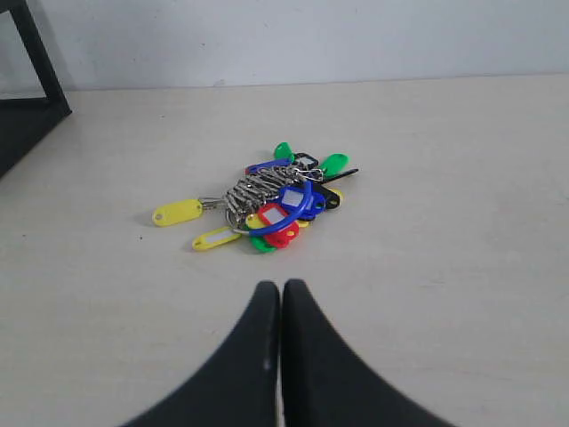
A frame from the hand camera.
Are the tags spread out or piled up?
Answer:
The tags are piled up together in a heap.
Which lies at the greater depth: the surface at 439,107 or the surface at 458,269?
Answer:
the surface at 439,107
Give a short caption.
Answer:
Colourful key tags on a pale table
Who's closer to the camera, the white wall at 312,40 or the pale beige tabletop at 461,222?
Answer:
the pale beige tabletop
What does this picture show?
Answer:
A pile of colourful plastic key tags with metal rings and chains lies on a pale tabletop, with dark gripper fingers in the foreground.
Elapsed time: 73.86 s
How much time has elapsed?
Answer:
The elapsed time is 73.86 s.
